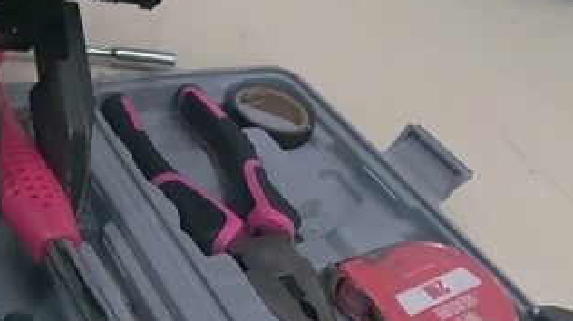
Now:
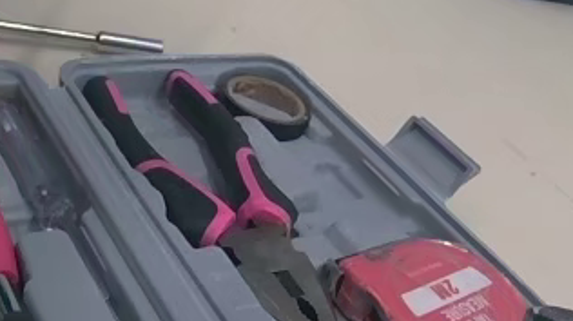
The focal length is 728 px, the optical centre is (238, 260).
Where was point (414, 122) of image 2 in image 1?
[410, 130]
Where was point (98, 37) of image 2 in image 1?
[114, 52]
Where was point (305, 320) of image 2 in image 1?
[307, 320]
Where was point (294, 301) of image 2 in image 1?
[297, 303]
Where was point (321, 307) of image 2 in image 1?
[322, 308]
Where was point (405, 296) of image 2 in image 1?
[399, 296]
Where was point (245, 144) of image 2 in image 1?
[252, 155]
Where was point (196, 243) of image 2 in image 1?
[207, 251]
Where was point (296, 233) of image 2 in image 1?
[300, 237]
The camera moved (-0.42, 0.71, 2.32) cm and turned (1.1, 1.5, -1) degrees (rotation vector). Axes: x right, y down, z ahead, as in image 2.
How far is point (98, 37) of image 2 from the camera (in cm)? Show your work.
Match in image 1: (114, 52)
Lens distortion: small
Without the rotation = (114, 52) rotated by (-1.1, -1.5, 1) degrees = (99, 64)
Shift in y = 64 - 37 = 27 px
Pixels from centre = 64 - 260 = -196 px
Depth = (focal length * move down - pixels from centre * move ahead) / shift = (728 * 0.71 - (-196) * 2.32) / 27 = (516.88 - (-454.72)) / 27 = 971.6 / 27 = 36.0 cm
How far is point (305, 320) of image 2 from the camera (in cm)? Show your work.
Match in image 1: (307, 320)
Lens distortion: small
Without the rotation = (307, 320) rotated by (-1.1, -1.5, 1) degrees = (287, 335)
Shift in x = 287 - 305 = -18 px
Pixels from centre = 287 - 238 = 49 px
Depth = (focal length * move right - pixels from centre * move ahead) / shift = (728 * (-0.42) - 49 * 2.32) / (-18) = (-305.76 - 113.68) / (-18) = -419.44 / (-18) = 23.3 cm
